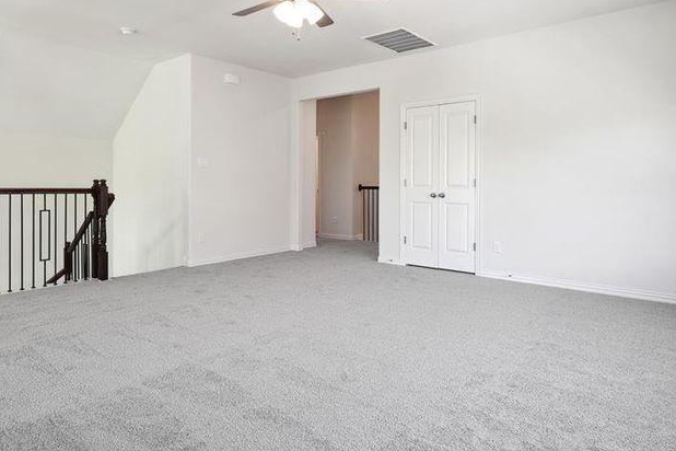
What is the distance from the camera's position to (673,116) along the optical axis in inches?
162

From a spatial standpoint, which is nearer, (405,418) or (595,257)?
(405,418)

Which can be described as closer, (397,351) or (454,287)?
(397,351)

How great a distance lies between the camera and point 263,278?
5.09 m

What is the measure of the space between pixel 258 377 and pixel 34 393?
1.14m

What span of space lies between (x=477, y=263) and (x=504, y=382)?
9.62 feet

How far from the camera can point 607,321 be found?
12.2 ft

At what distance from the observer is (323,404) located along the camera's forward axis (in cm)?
228

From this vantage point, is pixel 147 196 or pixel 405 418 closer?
pixel 405 418

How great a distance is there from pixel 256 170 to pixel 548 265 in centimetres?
403

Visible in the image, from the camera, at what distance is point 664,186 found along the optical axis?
4.22 meters

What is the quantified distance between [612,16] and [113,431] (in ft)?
17.2

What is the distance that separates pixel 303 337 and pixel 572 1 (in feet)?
12.5

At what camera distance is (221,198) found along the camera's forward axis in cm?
611

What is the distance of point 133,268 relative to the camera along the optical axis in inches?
273

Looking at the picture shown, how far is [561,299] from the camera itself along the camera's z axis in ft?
14.3

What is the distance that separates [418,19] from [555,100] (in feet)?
5.57

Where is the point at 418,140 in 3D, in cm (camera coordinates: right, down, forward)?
(103, -112, 578)

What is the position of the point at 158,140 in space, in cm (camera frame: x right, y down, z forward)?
(-260, -123, 627)

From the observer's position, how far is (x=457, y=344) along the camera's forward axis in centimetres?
317

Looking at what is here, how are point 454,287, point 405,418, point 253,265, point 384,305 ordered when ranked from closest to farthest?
point 405,418
point 384,305
point 454,287
point 253,265

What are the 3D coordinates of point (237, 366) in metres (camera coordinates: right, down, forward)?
(-0.60, 0.82, 2.72)

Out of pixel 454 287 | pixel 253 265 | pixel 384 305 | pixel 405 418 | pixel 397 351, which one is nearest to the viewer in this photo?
pixel 405 418
